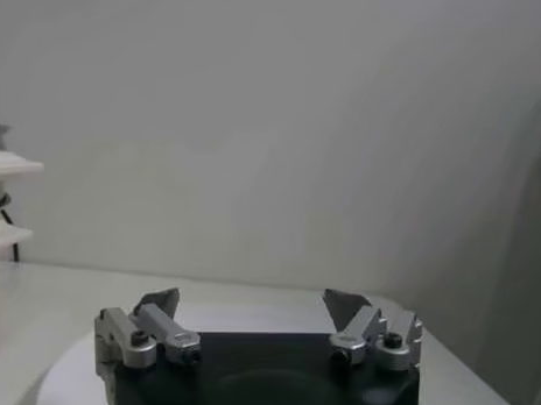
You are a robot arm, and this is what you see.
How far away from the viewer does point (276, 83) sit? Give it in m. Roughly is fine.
About 0.58 metres from the camera.
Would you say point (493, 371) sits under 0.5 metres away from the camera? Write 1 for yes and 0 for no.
0
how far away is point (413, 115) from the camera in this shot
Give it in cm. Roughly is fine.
Roughly 61 centimetres.
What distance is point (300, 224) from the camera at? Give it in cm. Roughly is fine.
Approximately 62 centimetres.
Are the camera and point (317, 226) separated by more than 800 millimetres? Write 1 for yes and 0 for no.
0
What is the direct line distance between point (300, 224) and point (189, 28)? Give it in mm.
Approximately 345 millimetres.
